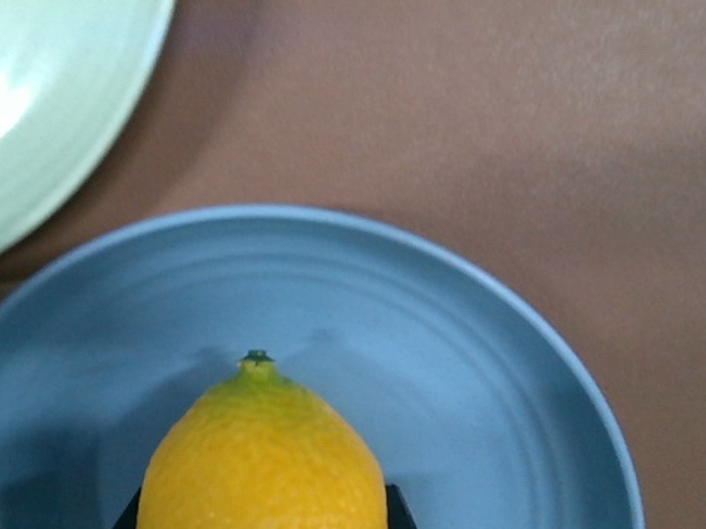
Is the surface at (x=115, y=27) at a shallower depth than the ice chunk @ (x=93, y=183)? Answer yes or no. I can't answer that: there isn't an ice chunk in the photo.
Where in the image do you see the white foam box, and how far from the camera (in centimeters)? I can't tell, because I don't see any white foam box.
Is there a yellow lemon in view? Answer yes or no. yes
